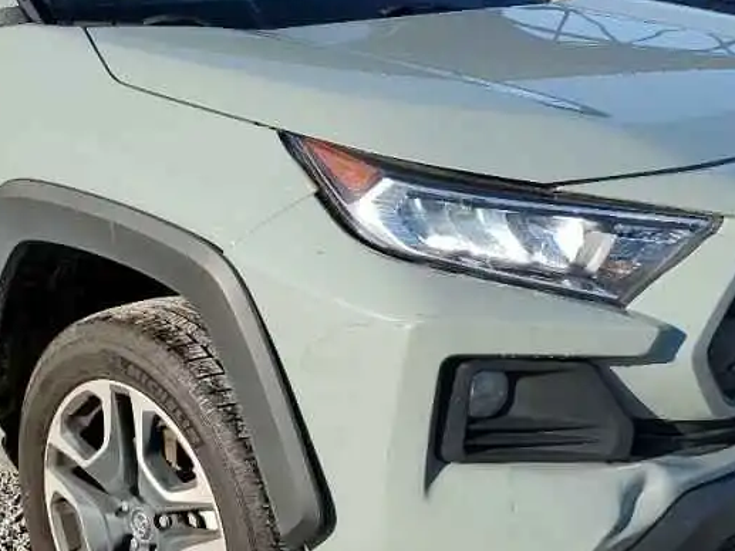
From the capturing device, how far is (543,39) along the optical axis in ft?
9.54

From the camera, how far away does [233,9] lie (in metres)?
2.97

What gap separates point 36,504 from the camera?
2.77 m

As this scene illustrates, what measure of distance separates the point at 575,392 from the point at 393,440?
286 millimetres

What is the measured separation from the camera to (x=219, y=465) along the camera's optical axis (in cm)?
231

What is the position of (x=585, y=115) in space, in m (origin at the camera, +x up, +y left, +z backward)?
(0.27, -0.36, -2.29)

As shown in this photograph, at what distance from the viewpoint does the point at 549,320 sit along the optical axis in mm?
2073

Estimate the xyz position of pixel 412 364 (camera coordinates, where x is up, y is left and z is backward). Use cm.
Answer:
(-13, -7, -205)

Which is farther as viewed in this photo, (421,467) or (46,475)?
(46,475)

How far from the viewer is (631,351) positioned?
81.7 inches

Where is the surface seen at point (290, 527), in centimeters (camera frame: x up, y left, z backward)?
(-41, 12, -221)

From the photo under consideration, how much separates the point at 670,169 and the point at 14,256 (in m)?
1.25

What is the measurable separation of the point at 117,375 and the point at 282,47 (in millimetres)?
692

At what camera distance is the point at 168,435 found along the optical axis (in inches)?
97.6

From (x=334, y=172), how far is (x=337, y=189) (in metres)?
0.03

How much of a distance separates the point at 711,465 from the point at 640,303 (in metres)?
0.28

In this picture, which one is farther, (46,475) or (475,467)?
(46,475)

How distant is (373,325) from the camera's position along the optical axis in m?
2.06

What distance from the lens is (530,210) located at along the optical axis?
2139 millimetres

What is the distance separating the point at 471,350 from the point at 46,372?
977mm
